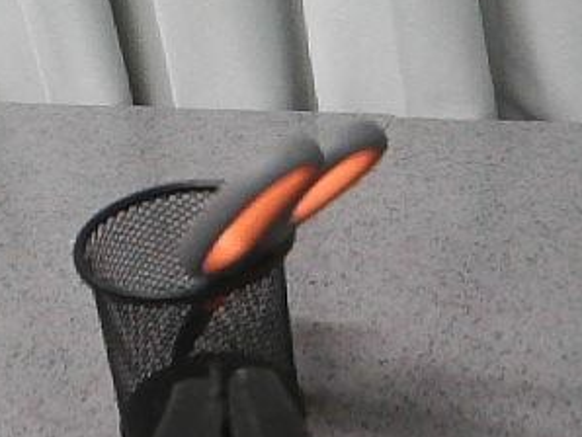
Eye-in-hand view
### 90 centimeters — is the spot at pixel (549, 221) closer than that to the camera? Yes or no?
yes

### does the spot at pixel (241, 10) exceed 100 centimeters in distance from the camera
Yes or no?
no

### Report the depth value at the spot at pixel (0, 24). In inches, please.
30.6 inches

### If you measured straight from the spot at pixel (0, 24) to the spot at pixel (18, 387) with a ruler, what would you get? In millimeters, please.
416 millimeters

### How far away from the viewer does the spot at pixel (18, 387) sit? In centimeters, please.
45.9 centimeters

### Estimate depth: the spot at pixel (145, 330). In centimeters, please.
35.5 centimeters

